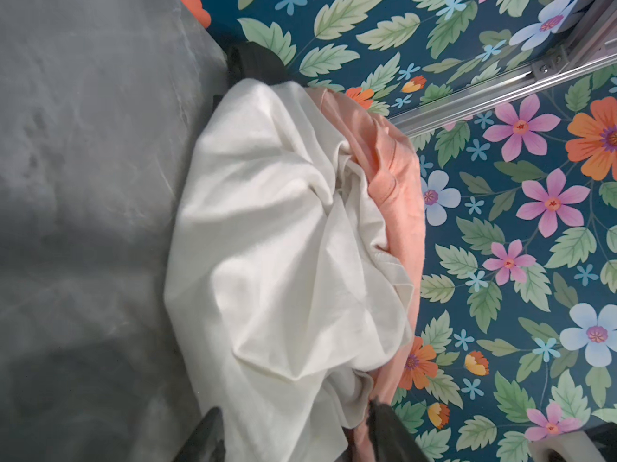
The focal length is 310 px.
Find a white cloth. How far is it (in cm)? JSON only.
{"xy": [266, 274], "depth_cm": 14.1}
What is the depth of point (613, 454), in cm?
18.1
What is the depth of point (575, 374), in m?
0.47
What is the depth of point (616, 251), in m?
0.46
